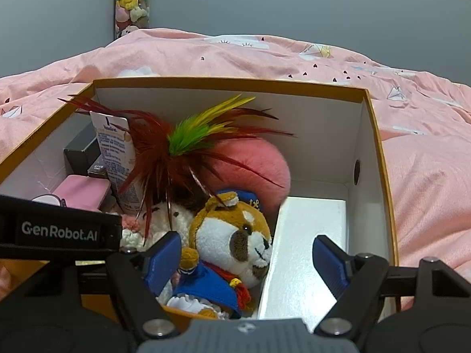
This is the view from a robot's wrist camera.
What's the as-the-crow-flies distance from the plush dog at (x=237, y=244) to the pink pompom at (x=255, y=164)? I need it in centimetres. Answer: 7.8
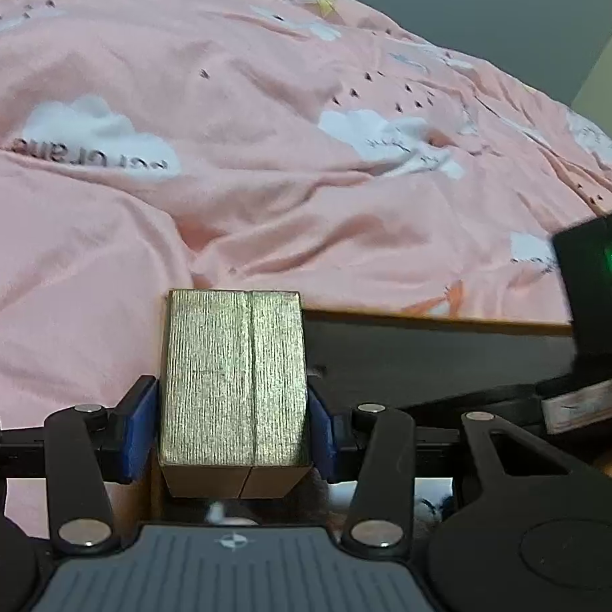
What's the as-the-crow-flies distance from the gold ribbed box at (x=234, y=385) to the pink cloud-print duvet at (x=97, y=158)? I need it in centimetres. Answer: 32.4
